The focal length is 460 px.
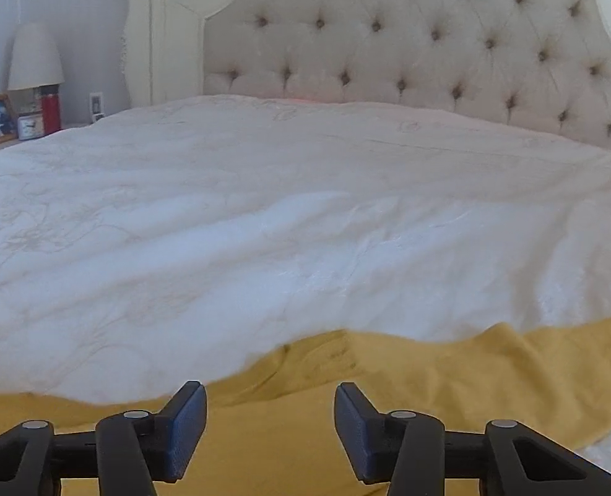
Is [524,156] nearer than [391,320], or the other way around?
[391,320]

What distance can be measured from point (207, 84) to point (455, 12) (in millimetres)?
763

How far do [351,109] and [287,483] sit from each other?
899 millimetres

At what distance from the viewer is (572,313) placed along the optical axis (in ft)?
1.41

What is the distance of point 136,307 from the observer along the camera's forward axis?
1.192 feet

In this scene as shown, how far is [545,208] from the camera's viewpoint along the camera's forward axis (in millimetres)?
638

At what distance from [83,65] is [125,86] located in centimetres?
20.4

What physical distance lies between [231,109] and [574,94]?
0.95 meters

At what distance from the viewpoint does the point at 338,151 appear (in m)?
0.81

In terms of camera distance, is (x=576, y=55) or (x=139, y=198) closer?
(x=139, y=198)

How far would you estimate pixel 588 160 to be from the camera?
848 mm

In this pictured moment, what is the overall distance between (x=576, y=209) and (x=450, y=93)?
2.174 ft

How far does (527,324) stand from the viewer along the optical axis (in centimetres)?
40.8

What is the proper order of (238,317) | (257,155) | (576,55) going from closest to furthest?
(238,317), (257,155), (576,55)

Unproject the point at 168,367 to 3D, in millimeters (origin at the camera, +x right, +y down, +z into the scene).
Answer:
(-98, 85, 311)

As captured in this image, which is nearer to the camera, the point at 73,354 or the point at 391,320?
the point at 73,354

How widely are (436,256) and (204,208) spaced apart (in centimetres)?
27.8

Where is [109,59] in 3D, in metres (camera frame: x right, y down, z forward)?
(-0.678, -0.687, 1.432)

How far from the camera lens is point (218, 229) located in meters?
0.50

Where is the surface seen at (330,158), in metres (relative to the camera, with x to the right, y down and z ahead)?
(0.043, -0.152, 0.772)

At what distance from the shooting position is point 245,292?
1.316ft

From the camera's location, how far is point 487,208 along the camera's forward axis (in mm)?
610

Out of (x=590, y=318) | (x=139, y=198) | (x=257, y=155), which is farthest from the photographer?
(x=257, y=155)
